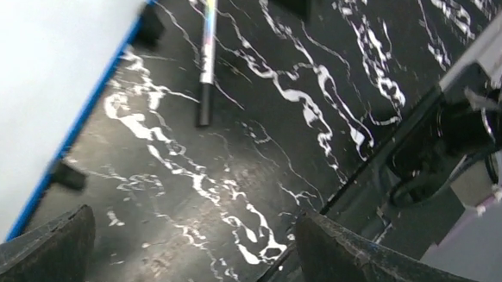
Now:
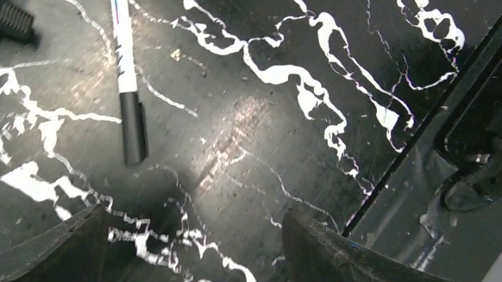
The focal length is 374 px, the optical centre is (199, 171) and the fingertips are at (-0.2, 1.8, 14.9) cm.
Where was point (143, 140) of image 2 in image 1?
[209, 115]
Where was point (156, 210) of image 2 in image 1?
[210, 161]
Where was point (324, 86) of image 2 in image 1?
[320, 109]
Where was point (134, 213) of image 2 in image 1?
[196, 160]
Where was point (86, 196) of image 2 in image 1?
[169, 142]
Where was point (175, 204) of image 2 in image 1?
[222, 160]
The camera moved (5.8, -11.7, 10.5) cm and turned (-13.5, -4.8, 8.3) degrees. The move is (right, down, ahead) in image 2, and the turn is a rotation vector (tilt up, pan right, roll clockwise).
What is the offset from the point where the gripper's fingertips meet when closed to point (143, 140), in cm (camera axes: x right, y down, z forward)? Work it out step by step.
Same point in image 1: (209, 115)
Lens distortion: small
Without the rotation = (209, 115) rotated by (13.5, 4.8, -8.3) degrees = (227, 16)
Parallax in y = 16 - 140 = -124 px
Pixels from centre = 16 - 171 = -155 px
Depth = (focal length × move down - pixels from centre × move ahead) / parallax = (374 × (-11.7) - (-155) × 10.5) / (-124) = (-4375.8 - (-1627.5)) / (-124) = -2748.3 / (-124) = 22.2 cm
Right of the camera = (x - centre x) × depth / focal length = (143 - 199) × 22.2 / 374 = -3.3 cm
Down from the camera = (y - centre y) × depth / focal length = (140 - 171) × 22.2 / 374 = -1.8 cm
From the fingertips = (right, down, depth) - fingertips = (-3.3, -1.8, 22.2) - (-0.2, 1.8, 14.9) = (-3.1, -3.6, 7.3) cm
Between the fingers? no
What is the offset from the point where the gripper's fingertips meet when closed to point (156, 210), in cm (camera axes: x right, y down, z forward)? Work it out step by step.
Same point in image 1: (210, 161)
Lens distortion: small
Without the rotation = (210, 161) rotated by (13.5, 4.8, -8.3) degrees = (234, 67)
Parallax in y = 67 - 210 = -143 px
Pixels from centre = 67 - 171 = -104 px
Depth = (focal length × move down - pixels from centre × move ahead) / parallax = (374 × (-11.7) - (-104) × 10.5) / (-143) = (-4375.8 - (-1092)) / (-143) = -3283.8 / (-143) = 23.0 cm
Right of the camera = (x - centre x) × depth / focal length = (156 - 199) × 23.0 / 374 = -2.6 cm
Down from the camera = (y - centre y) × depth / focal length = (210 - 171) × 23.0 / 374 = 2.4 cm
From the fingertips = (right, down, depth) - fingertips = (-2.6, 2.4, 23.0) - (-0.2, 1.8, 14.9) = (-2.4, 0.6, 8.1) cm
Between the fingers? no
